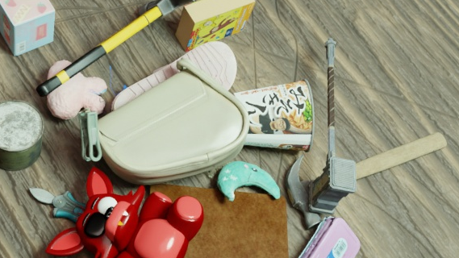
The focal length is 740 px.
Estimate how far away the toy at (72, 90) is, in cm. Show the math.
Opposite edges: (44, 98), (104, 99)
True size ~ 10.0 cm
Size in pixels = sqrt((104 - 44)**2 + (99 - 98)**2) = 60 px
Depth = focal length * true size / size in pixels = 740 * 10.0 / 60 = 123.3 cm
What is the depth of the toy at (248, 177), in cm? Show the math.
Opposite edges: (216, 184), (276, 182)
True size ~ 9.7 cm
Size in pixels = sqrt((276 - 216)**2 + (184 - 182)**2) = 60 px
Depth = focal length * true size / size in pixels = 740 * 9.7 / 60 = 119.6 cm
